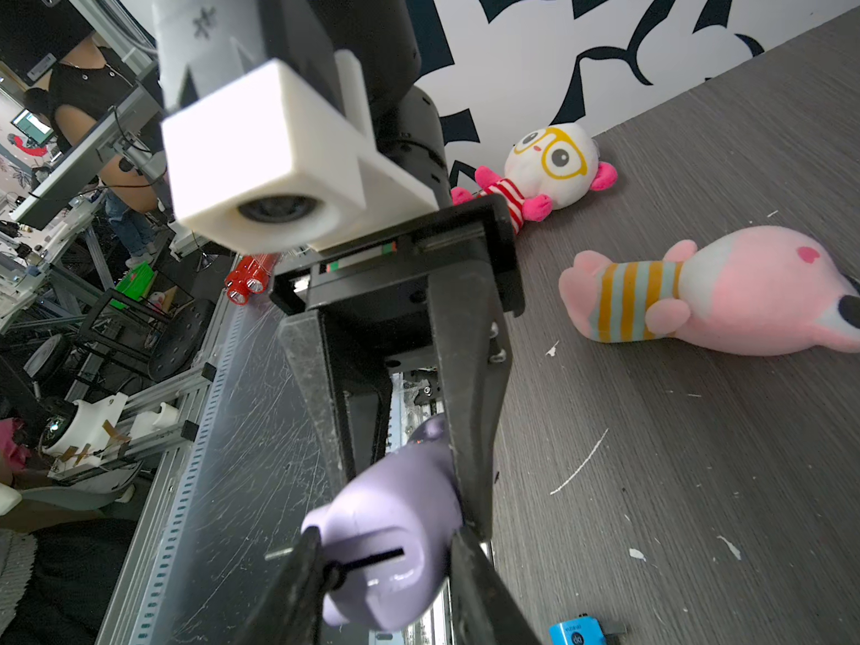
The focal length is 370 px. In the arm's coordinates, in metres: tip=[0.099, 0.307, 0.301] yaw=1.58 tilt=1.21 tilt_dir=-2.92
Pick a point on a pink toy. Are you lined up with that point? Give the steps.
Pink toy: at (754, 294)
Where the gripper would land if lowered vertically: (397, 544)
Offset right in the picture ≈ 0.187 m
Offset up in the picture ≈ 0.174 m
Picture right, in the arm's axes = (cos(yaw), sin(yaw)) = (cos(1.58), sin(1.58)) = (-0.009, 1.000)
Picture up, in the arm's axes = (-sin(yaw), cos(yaw)) = (-1.000, -0.009)
Move = offset right * picture right + offset up * picture up = 0.187 * (-0.009, 1.000) + 0.174 * (-1.000, -0.009) = (-0.176, 0.185) m
Goal = tip + move = (0.099, 0.307) + (-0.176, 0.185) = (-0.077, 0.492) m
Distance to move = sqrt((-0.176)^2 + 0.185^2) = 0.255 m
Lined up (within 0.02 m)? 0.255 >= 0.02, so no
